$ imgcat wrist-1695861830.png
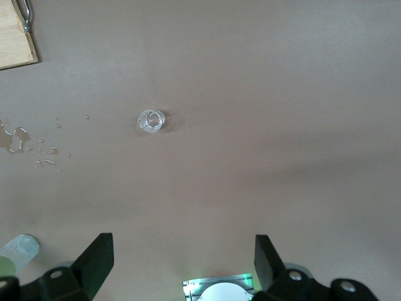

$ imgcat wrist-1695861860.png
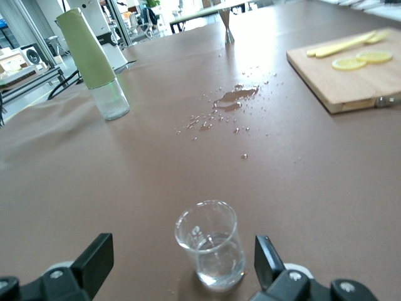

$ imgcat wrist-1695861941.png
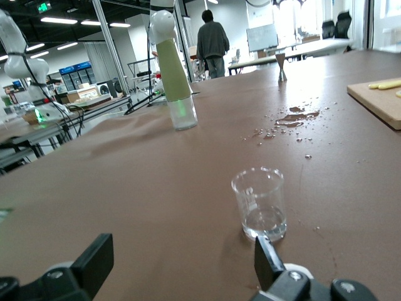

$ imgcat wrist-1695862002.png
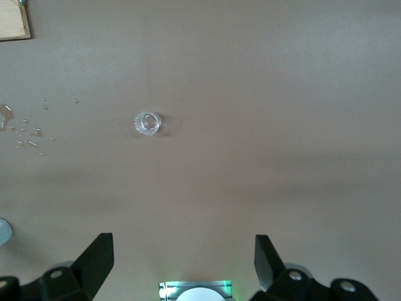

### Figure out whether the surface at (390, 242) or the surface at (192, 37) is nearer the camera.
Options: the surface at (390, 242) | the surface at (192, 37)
the surface at (192, 37)

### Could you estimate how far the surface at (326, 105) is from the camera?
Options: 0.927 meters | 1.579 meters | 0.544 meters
0.544 meters

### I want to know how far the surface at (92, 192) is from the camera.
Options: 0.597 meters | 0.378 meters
0.597 meters

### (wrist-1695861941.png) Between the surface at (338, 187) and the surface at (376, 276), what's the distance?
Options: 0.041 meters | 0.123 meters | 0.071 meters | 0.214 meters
0.123 meters

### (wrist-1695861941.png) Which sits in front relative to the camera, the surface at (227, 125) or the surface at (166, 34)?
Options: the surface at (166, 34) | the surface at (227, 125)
the surface at (227, 125)

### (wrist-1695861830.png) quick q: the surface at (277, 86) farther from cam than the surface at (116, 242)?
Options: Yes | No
No

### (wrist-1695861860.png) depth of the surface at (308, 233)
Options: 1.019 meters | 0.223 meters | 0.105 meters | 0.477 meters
0.223 meters

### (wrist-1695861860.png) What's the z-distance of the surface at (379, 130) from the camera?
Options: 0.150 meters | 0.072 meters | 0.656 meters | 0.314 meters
0.314 meters

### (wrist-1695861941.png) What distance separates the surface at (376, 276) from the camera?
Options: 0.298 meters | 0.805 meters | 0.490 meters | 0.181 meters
0.181 meters

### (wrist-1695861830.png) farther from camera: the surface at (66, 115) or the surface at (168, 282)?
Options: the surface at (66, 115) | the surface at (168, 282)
the surface at (168, 282)

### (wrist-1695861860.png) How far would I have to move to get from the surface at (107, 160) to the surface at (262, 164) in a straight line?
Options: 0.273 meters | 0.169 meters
0.273 meters

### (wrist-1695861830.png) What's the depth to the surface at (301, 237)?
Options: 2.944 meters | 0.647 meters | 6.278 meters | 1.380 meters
0.647 meters

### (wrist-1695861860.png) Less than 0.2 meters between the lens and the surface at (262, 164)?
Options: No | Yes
No

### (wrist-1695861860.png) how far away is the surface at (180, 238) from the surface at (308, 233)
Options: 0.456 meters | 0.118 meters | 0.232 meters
0.118 meters

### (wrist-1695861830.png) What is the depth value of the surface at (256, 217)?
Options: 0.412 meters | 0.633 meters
0.633 meters

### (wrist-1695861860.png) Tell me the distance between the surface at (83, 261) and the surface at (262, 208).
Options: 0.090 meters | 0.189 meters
0.189 meters

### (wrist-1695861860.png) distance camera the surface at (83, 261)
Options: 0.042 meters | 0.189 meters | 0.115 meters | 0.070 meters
0.115 meters

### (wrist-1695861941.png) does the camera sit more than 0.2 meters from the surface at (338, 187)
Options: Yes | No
Yes

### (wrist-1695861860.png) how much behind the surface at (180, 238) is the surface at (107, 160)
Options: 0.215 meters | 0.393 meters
0.215 meters

